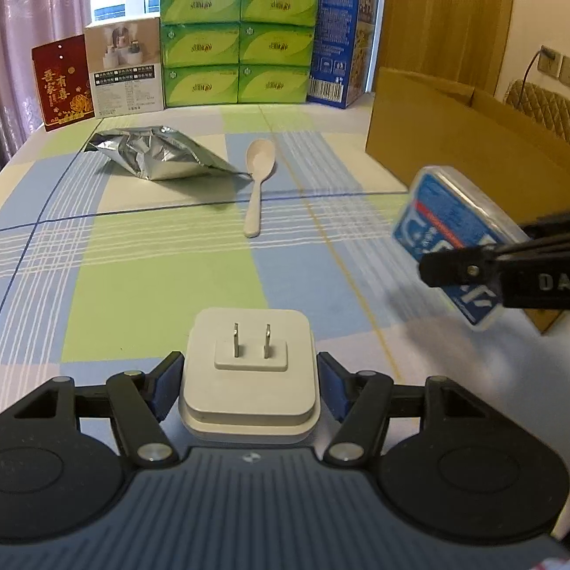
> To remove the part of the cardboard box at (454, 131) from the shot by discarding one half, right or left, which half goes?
Right
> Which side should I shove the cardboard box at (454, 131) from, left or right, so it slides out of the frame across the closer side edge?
Left
